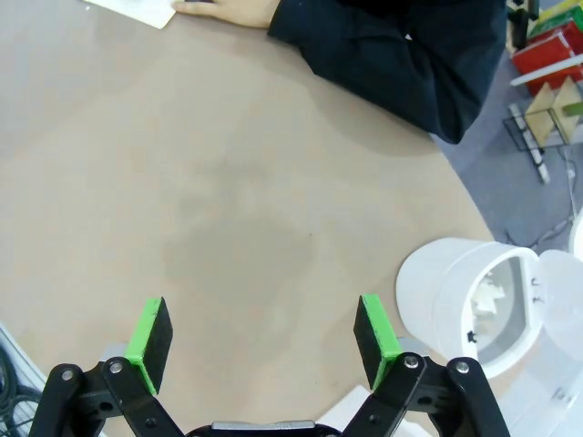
### Find the difference in distance from the camera, pixel (268, 411) versus pixel (44, 140).
(A) 71 millimetres
(B) 143 millimetres
(A) 71 millimetres

### Find the difference in distance from the camera, pixel (194, 384) versus the paper at (483, 305).
(A) 93 millimetres
(B) 143 millimetres
(C) 61 millimetres
(C) 61 millimetres

### Find the difference in distance from the camera, pixel (242, 167) versus pixel (449, 344).
(A) 29 millimetres
(B) 63 millimetres
(B) 63 millimetres

### Checking: how far is pixel (90, 333) from my camera right now?
(A) 668 millimetres
(B) 331 millimetres
(B) 331 millimetres

### Tell me the distance from the viewpoint to pixel (520, 277).
(A) 183 millimetres
(B) 306 millimetres
(B) 306 millimetres

